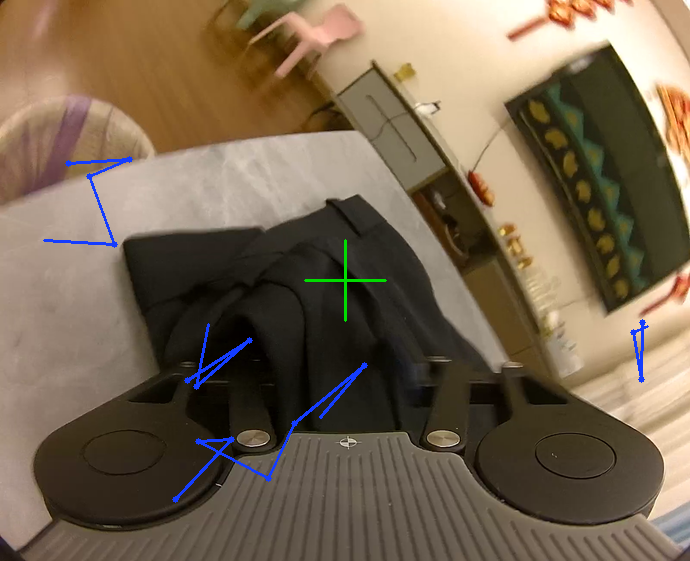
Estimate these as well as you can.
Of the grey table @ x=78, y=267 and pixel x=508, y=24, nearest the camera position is the grey table @ x=78, y=267.
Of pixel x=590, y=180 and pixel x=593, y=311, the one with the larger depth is pixel x=593, y=311.
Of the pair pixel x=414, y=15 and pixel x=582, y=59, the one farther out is pixel x=414, y=15.
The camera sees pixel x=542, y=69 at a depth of 1.37m.
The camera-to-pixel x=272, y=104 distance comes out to 1.41m.
